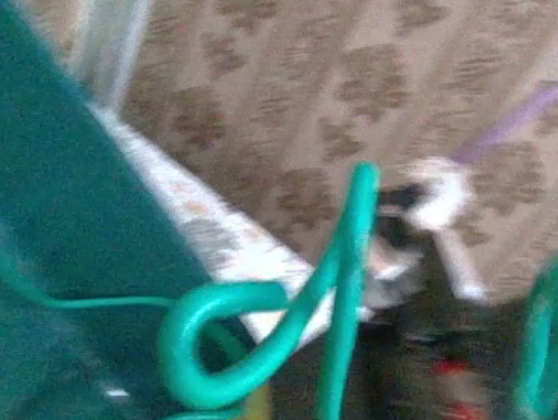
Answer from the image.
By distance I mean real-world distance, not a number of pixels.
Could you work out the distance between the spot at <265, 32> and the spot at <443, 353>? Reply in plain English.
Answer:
The real-world distance between the spot at <265, 32> and the spot at <443, 353> is approximately 45.5 cm.
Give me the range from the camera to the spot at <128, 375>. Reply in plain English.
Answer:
From the viewpoint of this photo, the spot at <128, 375> is 24.1 cm away.
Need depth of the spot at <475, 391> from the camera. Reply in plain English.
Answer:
Along the camera's viewing axis, the spot at <475, 391> is 14.3 cm out.
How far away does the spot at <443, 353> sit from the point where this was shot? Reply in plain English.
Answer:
From the viewpoint of this photo, the spot at <443, 353> is 15.2 cm away.
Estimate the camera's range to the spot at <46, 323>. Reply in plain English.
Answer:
The distance from the camera to the spot at <46, 323> is 24.5 cm.
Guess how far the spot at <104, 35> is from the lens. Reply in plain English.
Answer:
Measured from the camera, the spot at <104, 35> is 61.8 cm away.
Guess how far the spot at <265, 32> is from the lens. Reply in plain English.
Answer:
The distance from the camera to the spot at <265, 32> is 55.8 cm.
